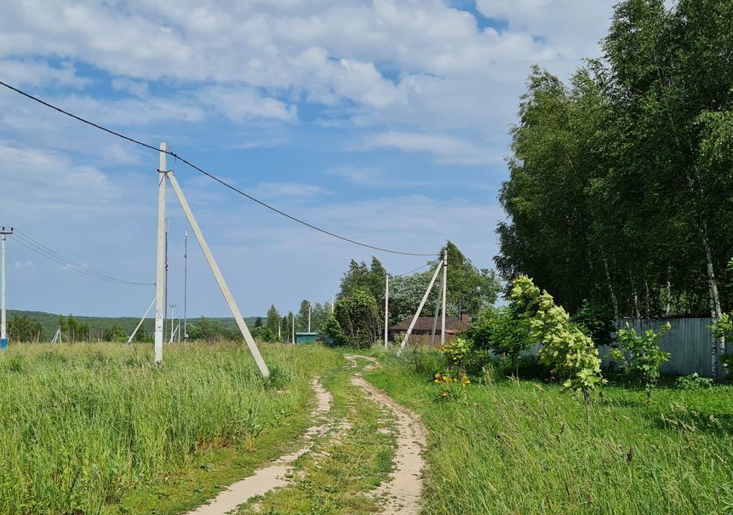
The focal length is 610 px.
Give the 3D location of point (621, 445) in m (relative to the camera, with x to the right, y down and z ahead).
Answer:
(2.28, 1.71, 5.57)

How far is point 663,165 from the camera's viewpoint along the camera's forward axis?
1772cm

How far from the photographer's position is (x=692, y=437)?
6219 mm

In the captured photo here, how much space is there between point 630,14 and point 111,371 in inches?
728

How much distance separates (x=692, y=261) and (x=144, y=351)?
19212 mm

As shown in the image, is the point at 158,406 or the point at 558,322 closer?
the point at 158,406

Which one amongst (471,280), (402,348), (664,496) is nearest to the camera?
(664,496)

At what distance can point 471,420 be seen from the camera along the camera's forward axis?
8.88m

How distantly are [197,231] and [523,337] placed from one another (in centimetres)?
932

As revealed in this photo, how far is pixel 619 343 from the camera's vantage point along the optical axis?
740 inches

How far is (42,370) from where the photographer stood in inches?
479

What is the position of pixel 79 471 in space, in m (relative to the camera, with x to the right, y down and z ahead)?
(-3.18, 2.37, 6.33)

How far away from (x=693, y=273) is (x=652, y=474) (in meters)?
20.9

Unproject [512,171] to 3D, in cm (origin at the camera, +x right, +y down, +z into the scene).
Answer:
(691, -403, 3006)

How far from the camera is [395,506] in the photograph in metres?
6.50

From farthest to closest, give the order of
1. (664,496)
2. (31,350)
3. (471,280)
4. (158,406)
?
(471,280) → (31,350) → (158,406) → (664,496)

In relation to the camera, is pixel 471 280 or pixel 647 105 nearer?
pixel 647 105

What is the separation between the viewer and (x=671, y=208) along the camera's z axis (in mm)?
17947

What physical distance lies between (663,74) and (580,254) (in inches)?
314

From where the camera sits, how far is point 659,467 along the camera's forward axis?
16.2 feet

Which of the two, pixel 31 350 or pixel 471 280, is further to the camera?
pixel 471 280

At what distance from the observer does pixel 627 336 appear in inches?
534

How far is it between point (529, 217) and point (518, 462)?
22.2 m
